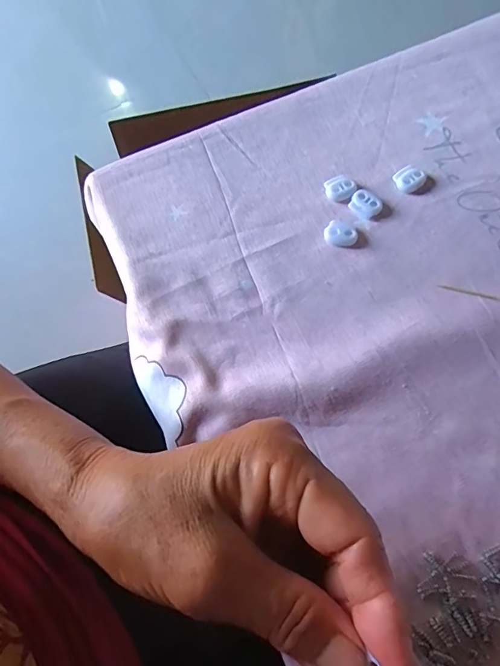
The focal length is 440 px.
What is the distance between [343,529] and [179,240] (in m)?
0.221

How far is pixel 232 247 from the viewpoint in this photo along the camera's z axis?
0.305 metres

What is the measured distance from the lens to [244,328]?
283 millimetres

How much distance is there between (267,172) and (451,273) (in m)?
0.149

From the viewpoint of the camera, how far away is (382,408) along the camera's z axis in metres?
0.260

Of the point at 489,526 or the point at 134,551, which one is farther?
the point at 489,526

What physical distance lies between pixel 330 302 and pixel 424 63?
23.4cm

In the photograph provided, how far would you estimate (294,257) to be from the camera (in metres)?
0.302

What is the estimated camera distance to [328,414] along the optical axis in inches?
10.18

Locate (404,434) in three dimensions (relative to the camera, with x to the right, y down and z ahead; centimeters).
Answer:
(8.9, 5.8, 25.5)

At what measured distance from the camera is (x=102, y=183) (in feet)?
1.084

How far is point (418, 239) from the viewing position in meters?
0.305

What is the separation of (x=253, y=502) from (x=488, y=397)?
0.176 metres

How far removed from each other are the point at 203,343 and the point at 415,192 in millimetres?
186

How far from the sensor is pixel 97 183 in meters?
0.331

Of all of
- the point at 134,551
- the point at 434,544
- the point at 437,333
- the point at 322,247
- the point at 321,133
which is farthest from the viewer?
the point at 321,133

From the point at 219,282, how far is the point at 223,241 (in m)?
0.033

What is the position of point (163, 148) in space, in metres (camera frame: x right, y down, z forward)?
(-0.066, -0.141, 0.339)

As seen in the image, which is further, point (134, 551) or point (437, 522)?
point (437, 522)

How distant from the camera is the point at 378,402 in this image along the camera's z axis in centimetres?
26.1

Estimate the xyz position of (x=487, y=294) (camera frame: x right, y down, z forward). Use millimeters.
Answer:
(153, -25, 286)

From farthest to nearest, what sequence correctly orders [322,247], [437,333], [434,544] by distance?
1. [322,247]
2. [437,333]
3. [434,544]

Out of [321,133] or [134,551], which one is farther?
[321,133]
